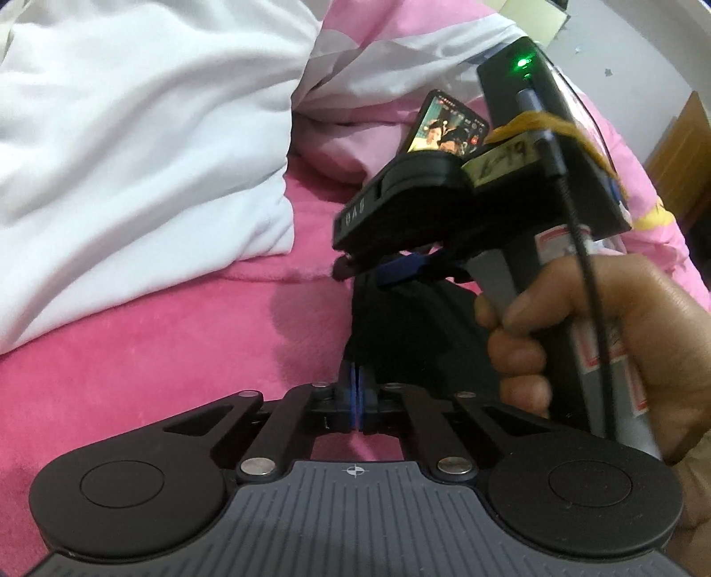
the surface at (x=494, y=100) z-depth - 117 mm
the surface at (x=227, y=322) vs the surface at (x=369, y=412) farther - the surface at (x=227, y=322)
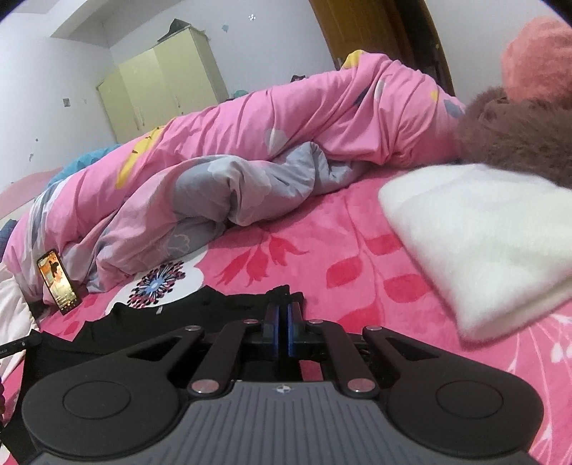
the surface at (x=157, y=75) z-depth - 1646 mm
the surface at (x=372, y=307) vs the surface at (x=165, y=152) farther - the surface at (x=165, y=152)
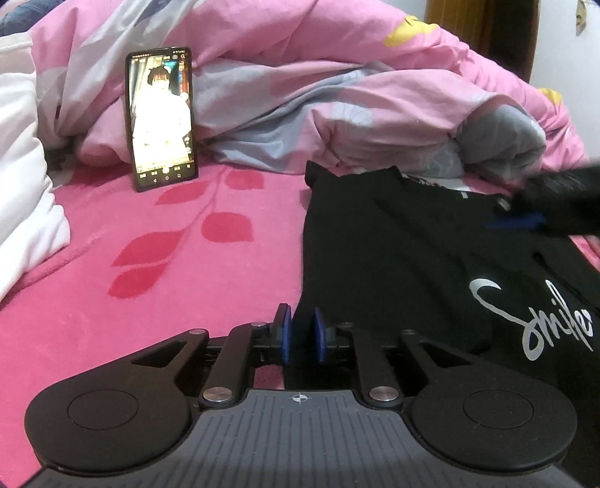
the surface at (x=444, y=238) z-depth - 233 mm
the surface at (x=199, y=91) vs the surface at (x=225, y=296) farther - the surface at (x=199, y=91)
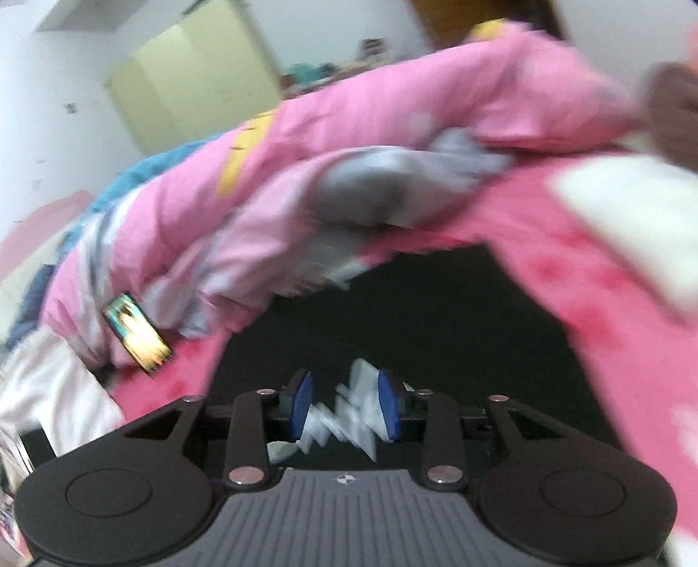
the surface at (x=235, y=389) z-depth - 396 mm
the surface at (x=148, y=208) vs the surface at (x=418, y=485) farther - the surface at (x=148, y=208)
